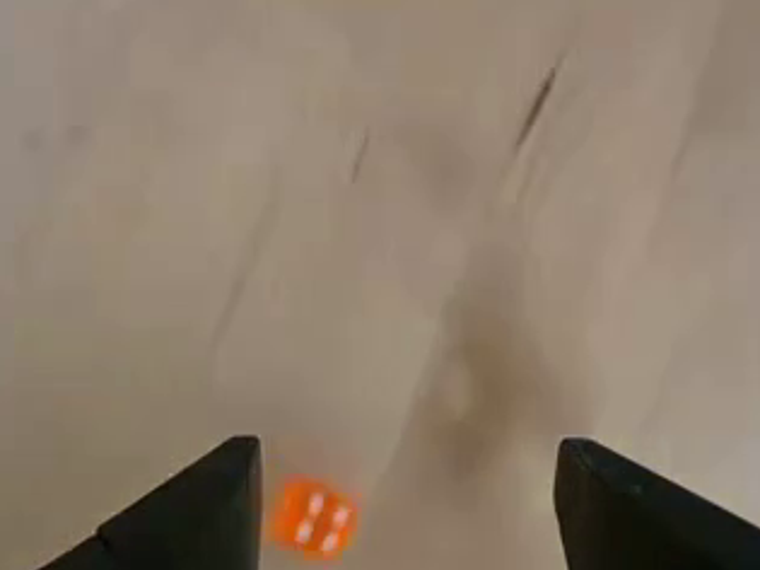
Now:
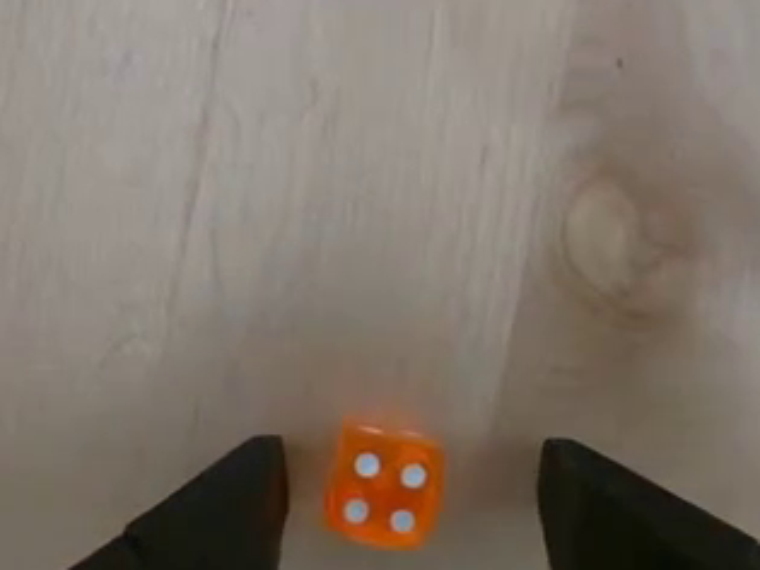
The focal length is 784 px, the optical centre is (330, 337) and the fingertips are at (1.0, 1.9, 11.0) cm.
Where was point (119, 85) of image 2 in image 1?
[194, 250]
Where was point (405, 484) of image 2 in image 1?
[335, 518]
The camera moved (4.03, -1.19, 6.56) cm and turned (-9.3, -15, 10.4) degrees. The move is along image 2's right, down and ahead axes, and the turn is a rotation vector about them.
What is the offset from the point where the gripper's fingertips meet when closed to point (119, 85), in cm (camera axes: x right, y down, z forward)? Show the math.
Same point in image 1: (194, 250)
Lens distortion: small
With the camera's turn undone = (194, 250) rotated by (9.3, 15, -10.4) degrees = (374, 128)
Parallax in x = 374 - 119 = 255 px
Pixels from centre = 374 - 330 = 44 px
Depth = (focal length * move right - pixels from centre * move ahead) / parallax = (784 * 4.03 - 44 * 6.56) / 255 = (3159.52 - 288.64) / 255 = 2870.88 / 255 = 11.3 cm
Right of the camera = (x - centre x) * depth / focal length = (119 - 330) * 11.3 / 784 = -3.0 cm
Down from the camera = (y - centre y) * depth / focal length = (85 - 337) * 11.3 / 784 = -3.6 cm
From the fingertips = (right, down, depth) - fingertips = (-3.0, -3.6, 11.3) - (1.0, 1.9, 11.0) = (-4.0, -5.5, 0.3) cm
Between the fingers? no
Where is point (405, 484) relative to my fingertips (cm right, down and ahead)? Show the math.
Same point in image 1: (335, 518)
Lens distortion: small
With the camera's turn undone = (335, 518) rotated by (9.3, 15, -10.4) degrees = (564, 369)
Parallax in x = 564 - 405 = 159 px
Pixels from centre = 564 - 330 = 234 px
Depth = (focal length * move right - pixels from centre * move ahead) / parallax = (784 * 4.03 - 234 * 6.56) / 159 = (3159.52 - 1535.04) / 159 = 1624.48 / 159 = 10.2 cm
Right of the camera = (x - centre x) * depth / focal length = (405 - 330) * 10.2 / 784 = 1.0 cm
Down from the camera = (y - centre y) * depth / focal length = (484 - 337) * 10.2 / 784 = 1.9 cm
From the fingertips = (right, down, depth) - fingertips = (1.0, 1.9, 10.2) - (1.0, 1.9, 11.0) = (0.0, 0.0, -0.8) cm
Between the fingers? yes
